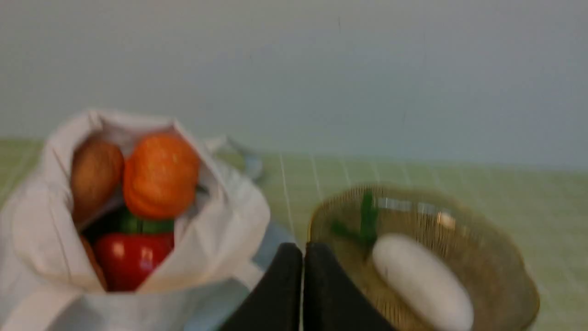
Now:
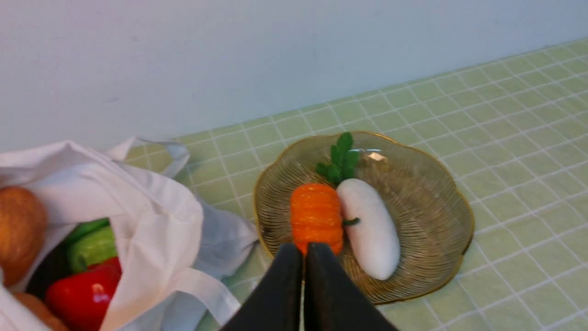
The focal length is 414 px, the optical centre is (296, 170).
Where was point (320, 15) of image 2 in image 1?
[420, 72]
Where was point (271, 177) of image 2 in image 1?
[333, 208]
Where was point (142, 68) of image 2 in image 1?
[243, 75]
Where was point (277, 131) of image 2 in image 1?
[345, 170]
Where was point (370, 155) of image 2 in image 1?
[436, 218]
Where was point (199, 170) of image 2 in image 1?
[264, 185]
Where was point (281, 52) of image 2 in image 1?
[372, 97]
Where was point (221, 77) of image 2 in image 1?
[309, 104]
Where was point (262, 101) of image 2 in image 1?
[339, 138]
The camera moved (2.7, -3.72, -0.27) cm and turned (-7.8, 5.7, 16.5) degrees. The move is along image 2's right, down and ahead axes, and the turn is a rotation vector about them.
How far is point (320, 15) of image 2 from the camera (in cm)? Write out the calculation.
In image 1: (420, 72)
Lens distortion: small
With the camera's turn undone = (420, 72) rotated by (7.8, -5.7, -16.5) degrees = (340, -13)
Shift in y = -13 - 15 = -28 px
Pixels from centre = -13 - 170 = -183 px
Depth = (focal length * move down - pixels from centre * move ahead) / shift = (414 * (-3.72) - (-183) * (-0.27)) / (-28) = (-1540.08 - 49.41) / (-28) = -1589.49 / (-28) = 56.8 cm
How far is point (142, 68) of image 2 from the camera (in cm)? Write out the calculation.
In image 1: (243, 75)
Lens distortion: small
With the camera's turn undone = (243, 75) rotated by (7.8, -5.7, -16.5) degrees = (163, 38)
Shift in y = 38 - 68 = -30 px
Pixels from centre = 38 - 170 = -132 px
Depth = (focal length * move down - pixels from centre * move ahead) / shift = (414 * (-3.72) - (-132) * (-0.27)) / (-30) = (-1540.08 - 35.64) / (-30) = -1575.72 / (-30) = 52.5 cm
